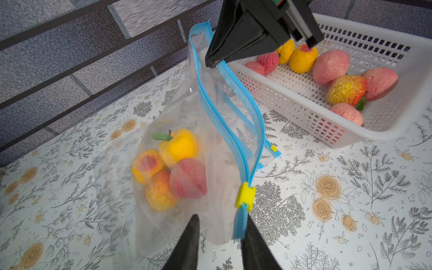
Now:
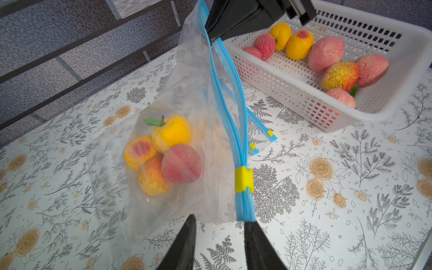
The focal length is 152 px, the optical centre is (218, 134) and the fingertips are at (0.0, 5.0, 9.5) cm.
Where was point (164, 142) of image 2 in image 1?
[171, 157]
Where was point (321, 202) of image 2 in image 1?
[329, 224]
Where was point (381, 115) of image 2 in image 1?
[391, 132]
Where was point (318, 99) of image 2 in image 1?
[321, 116]
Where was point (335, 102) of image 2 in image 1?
[339, 118]
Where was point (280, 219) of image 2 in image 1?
[285, 241]
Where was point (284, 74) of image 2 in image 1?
[286, 90]
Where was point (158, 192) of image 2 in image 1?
[166, 206]
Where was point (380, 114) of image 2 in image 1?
[389, 132]
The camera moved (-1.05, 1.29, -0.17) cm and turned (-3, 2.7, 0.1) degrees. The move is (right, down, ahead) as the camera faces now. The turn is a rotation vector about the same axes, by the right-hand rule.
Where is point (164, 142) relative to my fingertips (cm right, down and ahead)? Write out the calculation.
Same point in image 1: (171, 157)
Lens distortion: small
Without the rotation = (171, 157) rotated by (3, -2.7, -0.1) degrees = (163, 149)
Shift in y = 149 - 142 = 7 px, too small to triangulate
Estimated depth: about 24.4 cm
Right of the camera = (x - centre x) * depth / focal length = (164 - 218) * 24.4 / 152 = -8.7 cm
Down from the camera = (y - centre y) * depth / focal length = (142 - 134) * 24.4 / 152 = 1.3 cm
Offset = (right, down, depth) - fingertips = (-8.7, 1.3, 24.4) - (0.0, 5.0, 9.5) = (-8.7, -3.7, 14.9) cm
Would closing now pinch that exact spot? no
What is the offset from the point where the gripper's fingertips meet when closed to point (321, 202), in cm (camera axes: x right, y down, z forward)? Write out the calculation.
Same point in image 1: (329, 224)
Lens distortion: small
Without the rotation = (329, 224) rotated by (3, -2.7, -0.1) degrees = (316, 211)
Shift in y = 211 - 202 = 9 px, too small to triangulate
Estimated depth: about 25.9 cm
Right of the camera: about 17.7 cm
Down from the camera: about 11.0 cm
Offset = (right, down, depth) - fingertips = (17.7, 11.0, 25.9) - (0.0, 5.0, 9.5) = (17.7, 6.0, 16.4) cm
Would closing now pinch that exact spot? no
